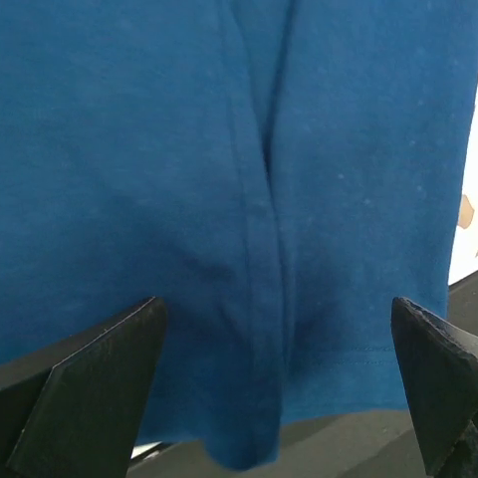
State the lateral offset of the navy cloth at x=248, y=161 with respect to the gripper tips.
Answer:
Left 0.4 in.
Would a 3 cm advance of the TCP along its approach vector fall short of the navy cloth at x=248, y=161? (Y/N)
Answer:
Y.
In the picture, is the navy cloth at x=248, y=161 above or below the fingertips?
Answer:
Above.
